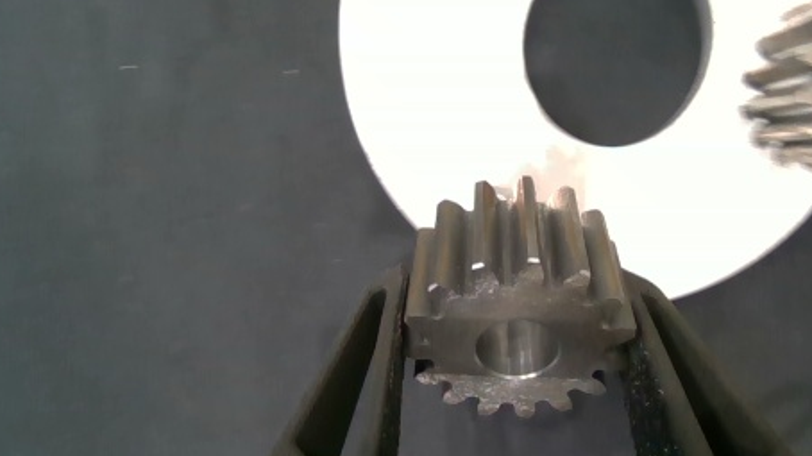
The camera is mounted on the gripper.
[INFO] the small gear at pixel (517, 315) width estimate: 38 millimeters.
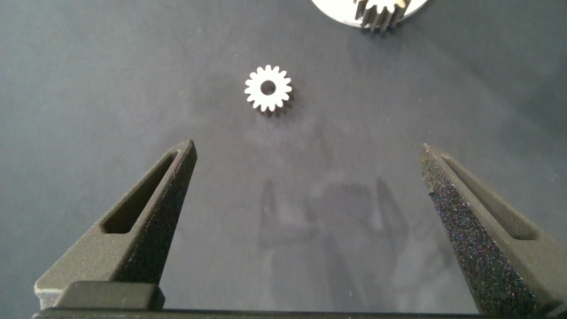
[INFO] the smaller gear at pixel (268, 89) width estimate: 41 millimeters.
